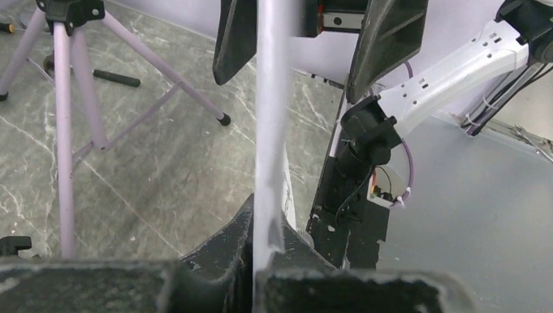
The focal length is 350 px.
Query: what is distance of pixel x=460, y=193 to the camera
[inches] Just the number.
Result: 26.0
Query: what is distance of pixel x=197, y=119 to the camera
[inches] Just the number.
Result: 25.0
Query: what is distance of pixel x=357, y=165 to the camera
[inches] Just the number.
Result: 22.2
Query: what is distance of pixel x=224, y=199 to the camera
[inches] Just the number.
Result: 21.4
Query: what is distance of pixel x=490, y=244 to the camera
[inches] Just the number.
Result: 23.7
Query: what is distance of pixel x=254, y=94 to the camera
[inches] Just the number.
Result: 27.9
